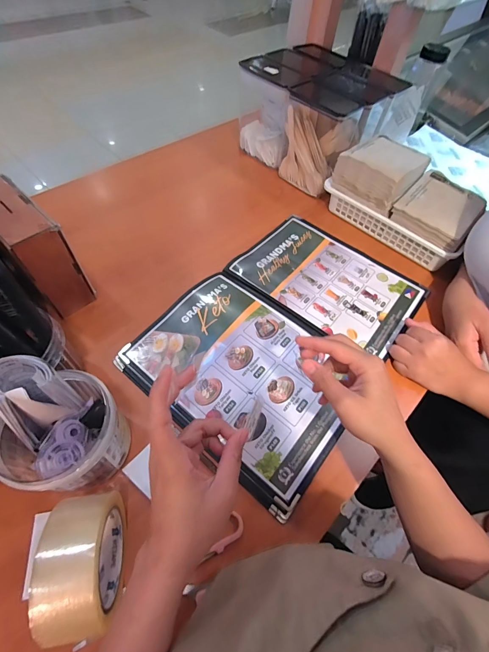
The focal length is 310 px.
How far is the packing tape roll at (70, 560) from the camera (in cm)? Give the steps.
Edges: (84, 496), (67, 644)
True size ≈ 14.0 cm
Size in pixels = √((84 - 67)² + (644 - 496)²) = 149 px
Depth = focal length · true size / size in pixels = 310 · 14.0 / 149 = 29.1 cm
